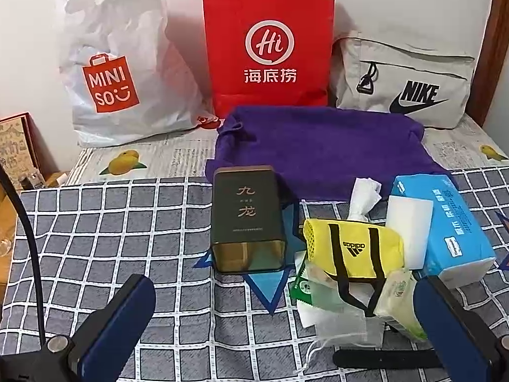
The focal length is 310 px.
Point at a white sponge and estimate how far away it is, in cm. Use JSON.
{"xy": [410, 224], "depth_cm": 32.4}
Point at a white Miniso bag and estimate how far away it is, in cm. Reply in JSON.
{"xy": [114, 55], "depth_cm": 38.7}
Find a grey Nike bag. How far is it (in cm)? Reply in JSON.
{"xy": [405, 81], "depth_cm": 55.3}
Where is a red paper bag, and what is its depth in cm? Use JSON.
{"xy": [268, 40], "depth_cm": 49.6}
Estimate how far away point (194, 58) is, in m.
0.629
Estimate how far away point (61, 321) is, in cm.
26.3
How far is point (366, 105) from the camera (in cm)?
57.5
